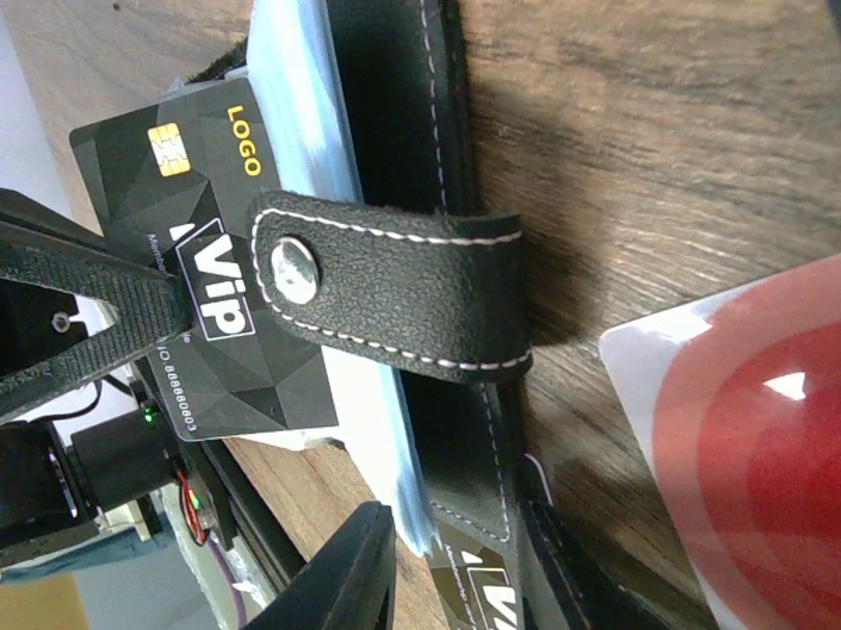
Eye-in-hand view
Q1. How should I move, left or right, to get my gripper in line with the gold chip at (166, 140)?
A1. Left.

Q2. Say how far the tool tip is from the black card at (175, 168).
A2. 10.5 cm.

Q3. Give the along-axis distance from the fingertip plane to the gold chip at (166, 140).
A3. 6.2 cm.

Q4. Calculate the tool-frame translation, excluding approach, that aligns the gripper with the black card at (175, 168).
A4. Left: 6.7 cm; up: 5.3 cm.

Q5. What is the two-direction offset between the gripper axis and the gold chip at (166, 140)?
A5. Left: 6.8 cm; up: 5.9 cm.

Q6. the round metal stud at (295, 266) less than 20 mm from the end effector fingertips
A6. No.

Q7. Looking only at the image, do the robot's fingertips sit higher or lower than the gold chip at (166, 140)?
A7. Lower.

